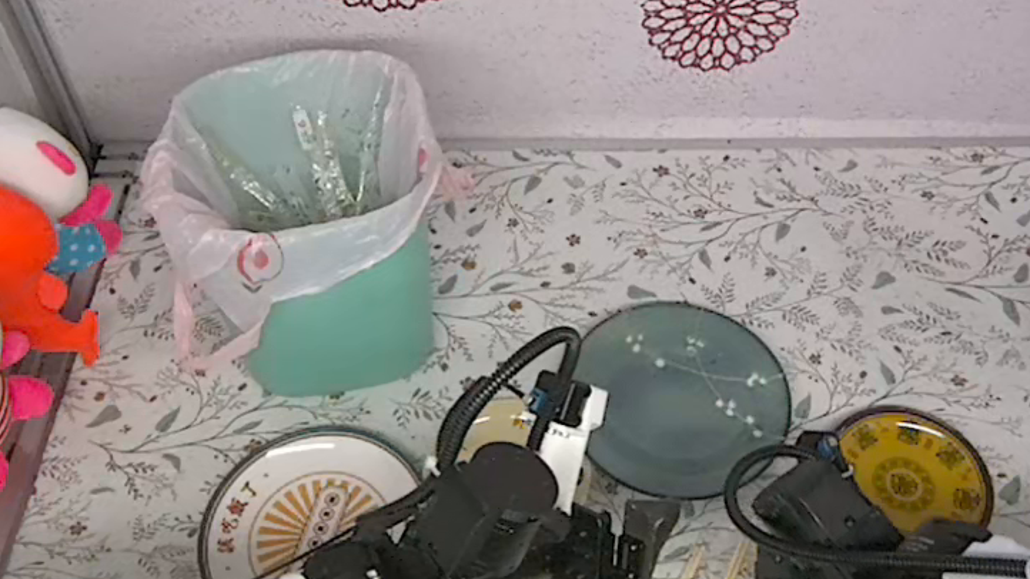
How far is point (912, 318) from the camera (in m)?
1.087
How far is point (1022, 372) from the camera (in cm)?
104.9
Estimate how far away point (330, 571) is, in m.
0.605
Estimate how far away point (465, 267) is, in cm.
112.7
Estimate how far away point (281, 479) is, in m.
0.961
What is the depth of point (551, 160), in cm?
123.2
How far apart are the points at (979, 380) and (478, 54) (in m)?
0.628
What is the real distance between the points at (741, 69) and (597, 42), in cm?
17.5
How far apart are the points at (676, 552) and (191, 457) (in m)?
0.454
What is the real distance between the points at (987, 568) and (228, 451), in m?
0.666
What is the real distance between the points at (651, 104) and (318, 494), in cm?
58.8
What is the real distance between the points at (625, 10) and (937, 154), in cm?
41.3
